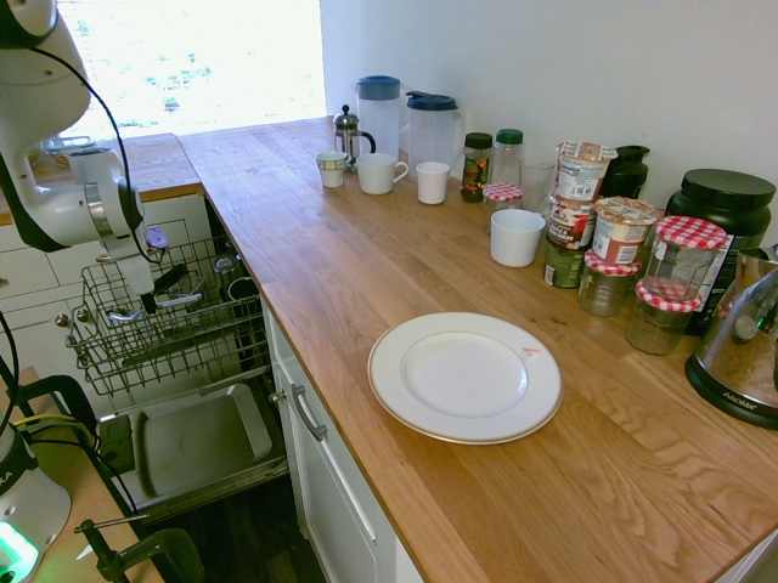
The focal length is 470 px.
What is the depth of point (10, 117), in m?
0.599
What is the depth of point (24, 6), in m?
0.449
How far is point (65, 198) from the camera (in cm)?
75.1
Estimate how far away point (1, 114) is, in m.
0.598
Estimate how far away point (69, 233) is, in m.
0.758
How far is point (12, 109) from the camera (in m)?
0.591
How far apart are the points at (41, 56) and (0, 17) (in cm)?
13.9
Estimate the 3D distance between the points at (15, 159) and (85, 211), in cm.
11.8
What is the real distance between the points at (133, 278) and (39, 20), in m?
0.489
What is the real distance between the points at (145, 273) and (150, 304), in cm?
14.7
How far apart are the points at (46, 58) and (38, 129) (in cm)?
9.9
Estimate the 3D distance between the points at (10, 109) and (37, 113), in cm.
2.9
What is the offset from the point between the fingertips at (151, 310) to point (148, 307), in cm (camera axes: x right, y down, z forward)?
0.3, -0.6, -1.6
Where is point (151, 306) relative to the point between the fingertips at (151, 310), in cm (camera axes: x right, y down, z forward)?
0.8, -0.8, -1.5
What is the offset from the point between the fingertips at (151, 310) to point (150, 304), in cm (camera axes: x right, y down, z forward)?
0.8, -1.4, -2.1
